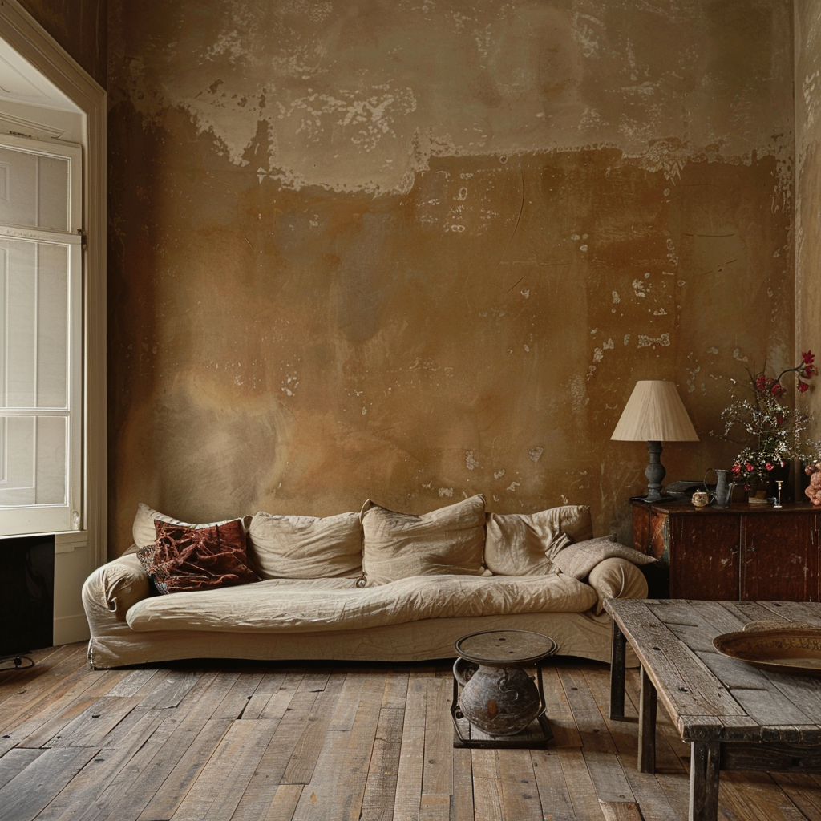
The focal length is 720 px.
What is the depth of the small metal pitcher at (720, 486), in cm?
432.4
